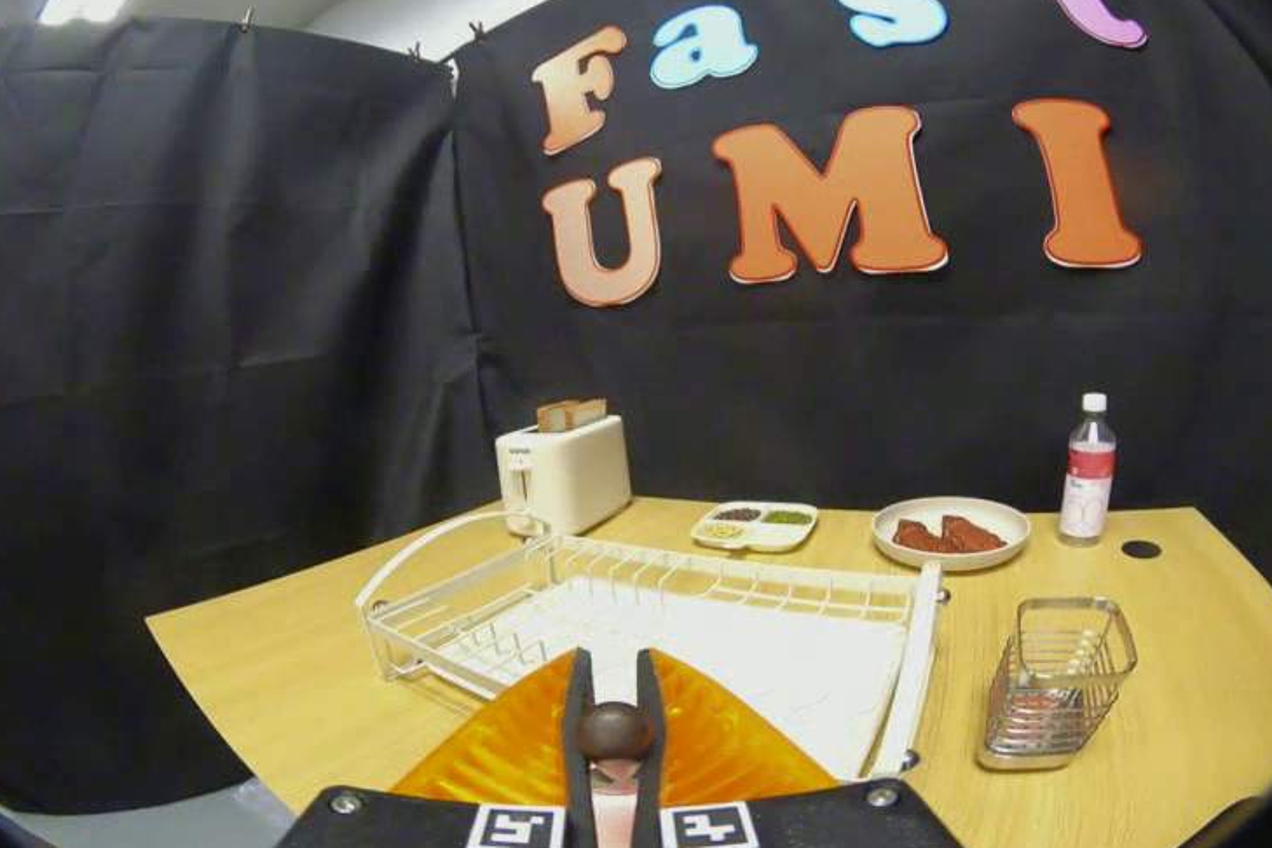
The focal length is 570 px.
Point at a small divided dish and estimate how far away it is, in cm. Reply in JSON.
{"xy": [744, 524], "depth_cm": 69.8}
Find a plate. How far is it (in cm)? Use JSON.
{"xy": [1000, 520], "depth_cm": 55.7}
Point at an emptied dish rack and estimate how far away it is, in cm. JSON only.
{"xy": [813, 637], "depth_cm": 40.1}
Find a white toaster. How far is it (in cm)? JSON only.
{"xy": [566, 471], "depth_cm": 70.8}
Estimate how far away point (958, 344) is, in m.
0.69
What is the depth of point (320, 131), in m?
0.95
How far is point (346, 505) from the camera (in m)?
1.03
